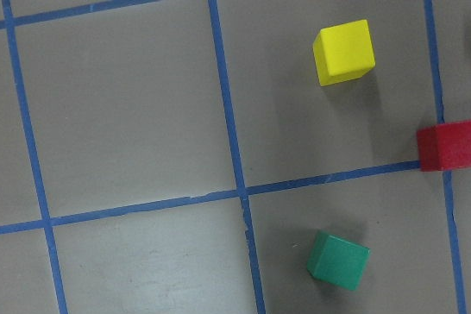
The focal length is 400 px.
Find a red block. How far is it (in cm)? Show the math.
Pixel: (449, 146)
Edges: (448, 123), (454, 168)
Apparent span = √((454 − 448)² + (168 − 123)²) = 45 px
True span ≈ 4.7 cm
Depth = focal length × true span ÷ apparent span = 400 × 4.7 ÷ 45 = 41.8 cm
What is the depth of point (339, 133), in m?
0.47
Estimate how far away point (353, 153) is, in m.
0.47
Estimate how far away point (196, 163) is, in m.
0.47
